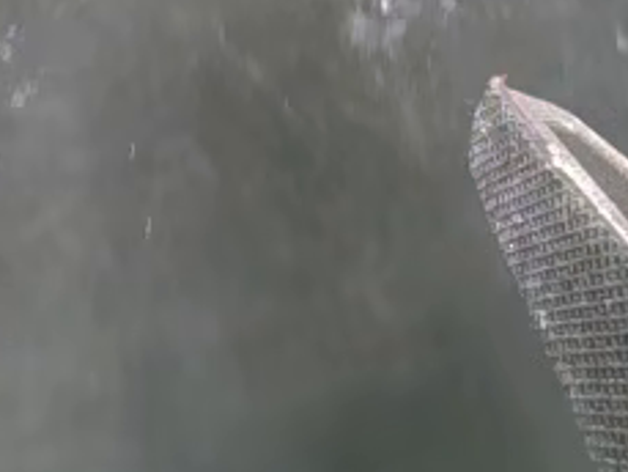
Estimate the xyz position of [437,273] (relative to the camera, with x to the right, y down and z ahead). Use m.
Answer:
(0.046, 0.014, 0.379)

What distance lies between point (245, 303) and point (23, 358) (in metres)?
0.091

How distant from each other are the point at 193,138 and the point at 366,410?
12.9cm

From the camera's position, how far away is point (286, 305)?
1.198 ft

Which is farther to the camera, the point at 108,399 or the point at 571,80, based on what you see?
the point at 571,80

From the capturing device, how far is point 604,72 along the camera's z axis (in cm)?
41.7

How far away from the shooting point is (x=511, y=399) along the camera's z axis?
369 mm

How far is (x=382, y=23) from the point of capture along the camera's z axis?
410 mm

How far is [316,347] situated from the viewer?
362 mm

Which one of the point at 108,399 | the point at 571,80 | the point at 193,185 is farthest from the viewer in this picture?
the point at 571,80

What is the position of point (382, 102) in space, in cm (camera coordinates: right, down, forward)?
(2.7, -5.7, 39.8)

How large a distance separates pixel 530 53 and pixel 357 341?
15.0 cm

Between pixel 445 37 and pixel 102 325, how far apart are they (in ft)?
0.644

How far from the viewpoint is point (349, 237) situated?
378mm

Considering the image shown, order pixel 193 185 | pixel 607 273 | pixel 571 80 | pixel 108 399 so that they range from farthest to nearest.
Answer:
1. pixel 571 80
2. pixel 193 185
3. pixel 108 399
4. pixel 607 273

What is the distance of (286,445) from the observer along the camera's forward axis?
13.76 inches

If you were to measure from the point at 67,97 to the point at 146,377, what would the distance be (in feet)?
0.422

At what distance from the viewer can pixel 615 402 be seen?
0.107 meters

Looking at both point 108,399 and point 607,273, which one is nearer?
point 607,273

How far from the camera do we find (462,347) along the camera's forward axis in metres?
0.372

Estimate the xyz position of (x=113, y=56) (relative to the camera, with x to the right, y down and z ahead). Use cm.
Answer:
(-8.9, -8.1, 38.9)

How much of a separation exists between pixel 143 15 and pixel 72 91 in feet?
0.164
